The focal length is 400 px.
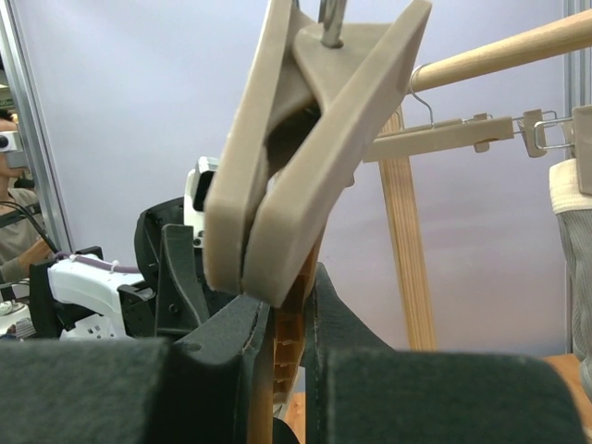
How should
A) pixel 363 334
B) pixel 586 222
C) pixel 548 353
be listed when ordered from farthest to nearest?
pixel 548 353
pixel 586 222
pixel 363 334

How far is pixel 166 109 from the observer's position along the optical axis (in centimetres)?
76.0

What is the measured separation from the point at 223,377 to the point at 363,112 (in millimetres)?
56

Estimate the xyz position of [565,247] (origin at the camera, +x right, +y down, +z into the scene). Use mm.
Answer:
(174, 16, 248)

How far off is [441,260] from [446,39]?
419 mm

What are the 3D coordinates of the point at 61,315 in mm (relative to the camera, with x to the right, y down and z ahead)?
(-324, 130, 559)

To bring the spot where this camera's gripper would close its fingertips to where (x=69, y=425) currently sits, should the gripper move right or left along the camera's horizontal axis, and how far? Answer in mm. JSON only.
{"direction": "left", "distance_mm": 17}

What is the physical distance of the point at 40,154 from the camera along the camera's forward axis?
0.77 meters

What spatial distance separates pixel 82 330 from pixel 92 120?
41.0 centimetres

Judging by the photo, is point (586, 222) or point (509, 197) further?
point (509, 197)

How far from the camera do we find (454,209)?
77.9cm

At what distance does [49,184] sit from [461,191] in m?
0.80

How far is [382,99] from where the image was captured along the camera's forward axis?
0.286 feet

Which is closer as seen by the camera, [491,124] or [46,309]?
[491,124]

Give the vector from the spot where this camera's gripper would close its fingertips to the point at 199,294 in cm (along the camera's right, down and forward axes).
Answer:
(-6.3, 2.9, 11.7)

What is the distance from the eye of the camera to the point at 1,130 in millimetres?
773

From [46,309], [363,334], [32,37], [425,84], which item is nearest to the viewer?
[363,334]

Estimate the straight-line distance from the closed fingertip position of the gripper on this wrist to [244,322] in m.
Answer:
0.06

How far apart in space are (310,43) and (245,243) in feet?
0.16

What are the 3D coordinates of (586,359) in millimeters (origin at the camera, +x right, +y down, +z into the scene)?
(193, 91, 254)

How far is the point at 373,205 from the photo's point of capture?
781mm

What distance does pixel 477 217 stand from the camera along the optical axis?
2.565 ft

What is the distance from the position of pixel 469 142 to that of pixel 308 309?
46.1cm

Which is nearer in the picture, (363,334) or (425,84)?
(363,334)

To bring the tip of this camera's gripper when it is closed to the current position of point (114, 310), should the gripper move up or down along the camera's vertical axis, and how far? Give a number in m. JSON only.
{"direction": "down", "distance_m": 0.084}

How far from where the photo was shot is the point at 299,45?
90 mm

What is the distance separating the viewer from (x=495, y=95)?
0.73 metres
